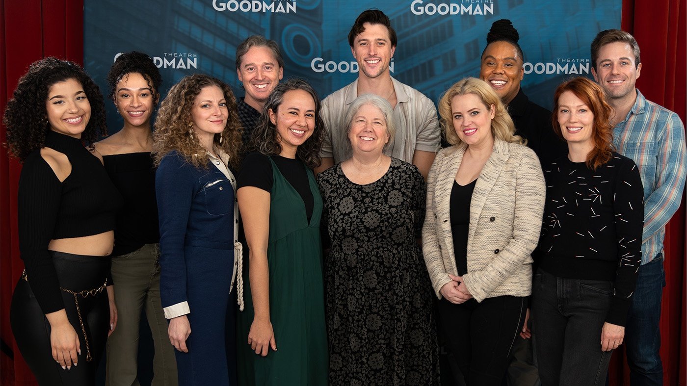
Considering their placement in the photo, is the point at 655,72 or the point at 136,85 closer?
the point at 136,85

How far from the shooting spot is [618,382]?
3.54 meters

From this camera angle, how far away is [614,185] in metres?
2.12

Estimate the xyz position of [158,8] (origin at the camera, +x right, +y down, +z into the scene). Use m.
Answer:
(-1.27, -1.27, 3.58)

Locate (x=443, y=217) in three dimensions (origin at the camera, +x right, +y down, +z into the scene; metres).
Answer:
(0.46, 0.11, 2.38)

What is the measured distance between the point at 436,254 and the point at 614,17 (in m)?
2.29

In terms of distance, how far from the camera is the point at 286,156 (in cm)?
251

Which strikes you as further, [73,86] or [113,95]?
[113,95]

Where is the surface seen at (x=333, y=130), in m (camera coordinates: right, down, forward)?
(-0.06, -0.38, 3.13)

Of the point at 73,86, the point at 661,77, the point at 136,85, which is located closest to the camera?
the point at 73,86

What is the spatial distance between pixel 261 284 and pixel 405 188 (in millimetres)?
808

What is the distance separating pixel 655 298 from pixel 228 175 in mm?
2202

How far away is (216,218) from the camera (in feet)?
7.22

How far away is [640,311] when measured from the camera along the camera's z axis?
8.66 feet

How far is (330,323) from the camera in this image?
2461mm

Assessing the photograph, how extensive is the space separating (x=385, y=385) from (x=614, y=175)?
137 centimetres

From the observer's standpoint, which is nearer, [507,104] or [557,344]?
[557,344]

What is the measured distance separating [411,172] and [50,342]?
1.70 meters

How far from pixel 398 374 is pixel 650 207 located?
147cm

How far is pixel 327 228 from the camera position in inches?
99.3

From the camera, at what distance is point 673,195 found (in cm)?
252

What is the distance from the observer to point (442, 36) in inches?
142

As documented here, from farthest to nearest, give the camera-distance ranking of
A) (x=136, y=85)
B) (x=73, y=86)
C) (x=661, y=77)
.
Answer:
1. (x=661, y=77)
2. (x=136, y=85)
3. (x=73, y=86)
